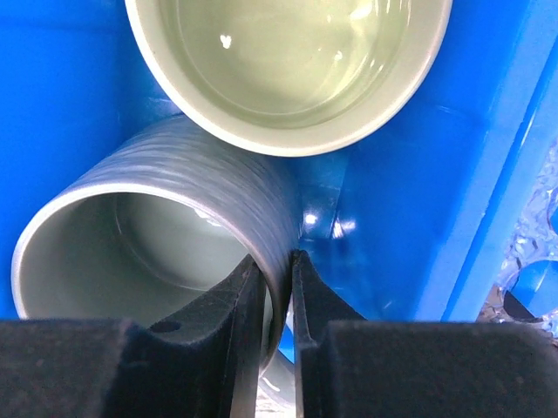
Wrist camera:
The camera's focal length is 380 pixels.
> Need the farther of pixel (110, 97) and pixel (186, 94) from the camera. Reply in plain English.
For pixel (110, 97) versus pixel (186, 94), the deeper object is pixel (110, 97).
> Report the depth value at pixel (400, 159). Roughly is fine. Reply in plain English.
Looking through the camera, pixel (400, 159) is about 14 centimetres away.
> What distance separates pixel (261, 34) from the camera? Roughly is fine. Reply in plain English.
The distance from the camera to pixel (261, 34) comes out to 18 centimetres.
